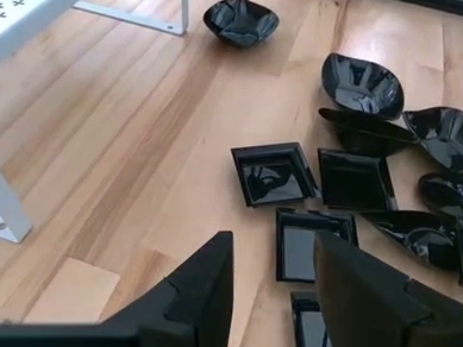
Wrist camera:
Q: Not the length, the width: how wide is the square black plate seen at (276, 178) in cm? Roughly is fine.
A: Somewhere near 6 cm.
Q: how far is the dark plate seen at (461, 143) from the square black plate seen at (276, 178) in real life
(Unit: cm) Roughly is fine.
A: 18 cm or so.
Q: Tell me the distance between the camera and the square black plate seen at (276, 178). (Unit: cm) Roughly is fine.
A: 33 cm from the camera.
